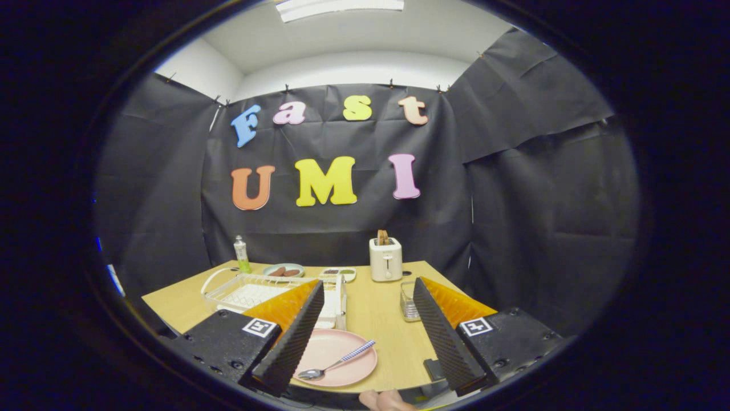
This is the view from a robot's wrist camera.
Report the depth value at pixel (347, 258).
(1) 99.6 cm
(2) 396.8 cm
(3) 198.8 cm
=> (1)
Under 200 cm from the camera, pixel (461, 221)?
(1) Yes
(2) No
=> (1)
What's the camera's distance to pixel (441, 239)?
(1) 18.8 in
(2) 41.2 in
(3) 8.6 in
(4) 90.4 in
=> (2)
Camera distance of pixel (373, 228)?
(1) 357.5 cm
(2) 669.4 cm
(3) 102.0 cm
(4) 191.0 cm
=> (3)
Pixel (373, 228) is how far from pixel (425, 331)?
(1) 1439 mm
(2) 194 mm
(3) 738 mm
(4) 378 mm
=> (3)
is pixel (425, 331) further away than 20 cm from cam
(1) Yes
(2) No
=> (1)
